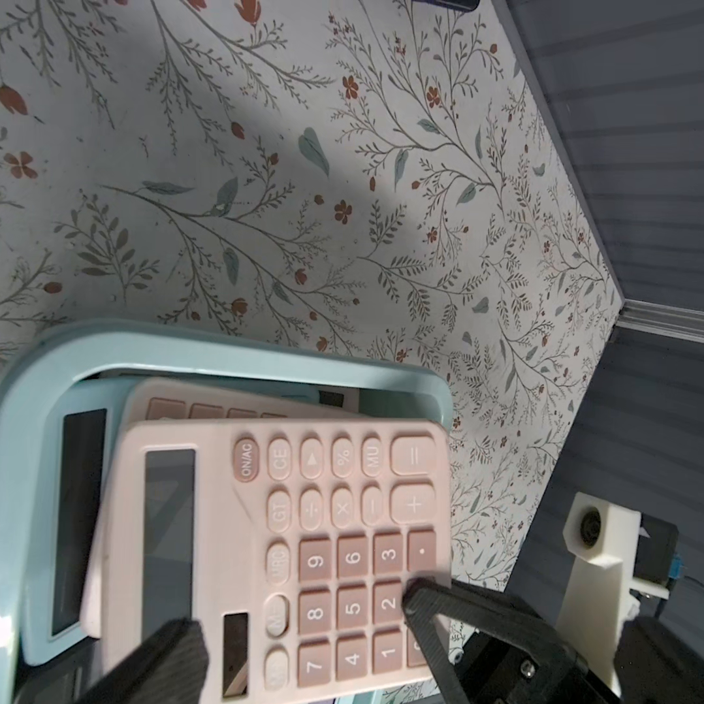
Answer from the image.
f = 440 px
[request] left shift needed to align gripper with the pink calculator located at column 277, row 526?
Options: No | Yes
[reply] Yes
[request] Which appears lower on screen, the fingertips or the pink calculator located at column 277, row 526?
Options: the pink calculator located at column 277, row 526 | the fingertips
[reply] the fingertips
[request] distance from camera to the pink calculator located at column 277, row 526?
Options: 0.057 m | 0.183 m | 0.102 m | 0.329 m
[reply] 0.183 m
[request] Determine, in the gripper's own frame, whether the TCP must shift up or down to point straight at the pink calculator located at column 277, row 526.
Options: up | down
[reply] down
